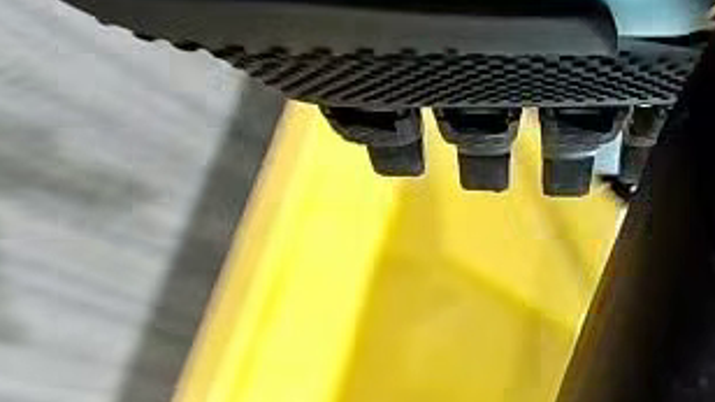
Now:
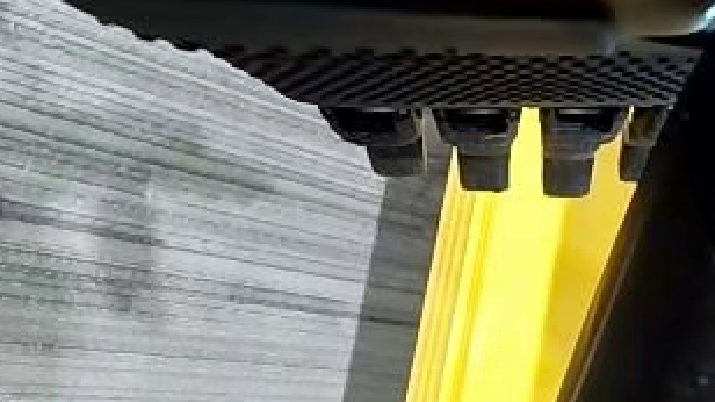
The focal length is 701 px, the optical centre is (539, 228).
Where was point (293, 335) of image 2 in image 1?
out of view
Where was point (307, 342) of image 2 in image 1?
out of view
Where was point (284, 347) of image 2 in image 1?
out of view
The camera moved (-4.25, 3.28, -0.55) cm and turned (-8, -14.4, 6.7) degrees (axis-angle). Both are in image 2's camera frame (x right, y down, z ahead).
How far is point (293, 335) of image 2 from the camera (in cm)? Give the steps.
Match in image 1: out of view, so can't triangulate
Estimated depth ≈ 64.8 cm
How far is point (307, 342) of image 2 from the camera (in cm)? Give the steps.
Match in image 1: out of view, so can't triangulate
Estimated depth ≈ 65.7 cm
